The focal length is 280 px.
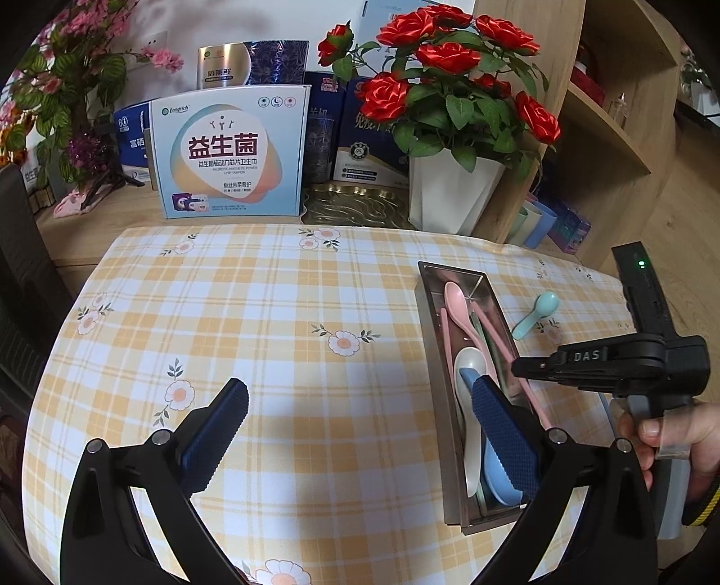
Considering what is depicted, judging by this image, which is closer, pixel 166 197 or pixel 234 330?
pixel 234 330

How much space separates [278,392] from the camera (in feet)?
0.729

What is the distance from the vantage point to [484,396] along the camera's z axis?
3.71 inches

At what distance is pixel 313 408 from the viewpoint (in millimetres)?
217

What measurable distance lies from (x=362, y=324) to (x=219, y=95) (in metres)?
0.392

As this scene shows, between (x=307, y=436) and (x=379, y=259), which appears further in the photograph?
(x=379, y=259)

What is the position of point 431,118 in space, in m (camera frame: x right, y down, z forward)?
(0.089, -0.221, 0.278)

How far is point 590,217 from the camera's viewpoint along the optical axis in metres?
0.556

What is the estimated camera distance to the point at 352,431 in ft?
0.687

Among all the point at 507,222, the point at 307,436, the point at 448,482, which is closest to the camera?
the point at 448,482

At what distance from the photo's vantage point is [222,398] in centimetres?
8.6

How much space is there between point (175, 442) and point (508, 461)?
0.338 ft

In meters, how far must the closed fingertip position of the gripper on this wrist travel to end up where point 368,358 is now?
0.136

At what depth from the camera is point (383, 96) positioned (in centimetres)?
27.6

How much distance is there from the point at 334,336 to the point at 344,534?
0.185 m

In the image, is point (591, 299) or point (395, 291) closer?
point (395, 291)

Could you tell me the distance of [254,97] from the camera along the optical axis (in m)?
0.308

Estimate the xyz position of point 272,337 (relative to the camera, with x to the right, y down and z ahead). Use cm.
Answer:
(-8.3, 3.8, 26.1)

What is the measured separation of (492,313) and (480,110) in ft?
0.750

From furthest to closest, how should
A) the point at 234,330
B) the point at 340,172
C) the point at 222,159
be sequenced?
the point at 340,172, the point at 222,159, the point at 234,330

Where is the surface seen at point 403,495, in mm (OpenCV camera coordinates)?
(36, 153, 175)

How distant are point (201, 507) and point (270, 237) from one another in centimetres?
33.8

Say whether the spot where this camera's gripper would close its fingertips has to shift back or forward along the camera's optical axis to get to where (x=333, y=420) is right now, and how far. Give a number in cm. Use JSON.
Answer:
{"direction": "forward", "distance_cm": 8.3}

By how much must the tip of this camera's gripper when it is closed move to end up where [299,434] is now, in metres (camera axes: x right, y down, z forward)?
(-0.047, 0.074, 0.069)

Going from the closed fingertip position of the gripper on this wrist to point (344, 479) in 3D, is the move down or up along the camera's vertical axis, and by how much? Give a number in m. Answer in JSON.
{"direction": "down", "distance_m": 0.102}

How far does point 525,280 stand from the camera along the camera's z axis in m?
0.420

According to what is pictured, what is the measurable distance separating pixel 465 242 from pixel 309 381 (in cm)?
35.6
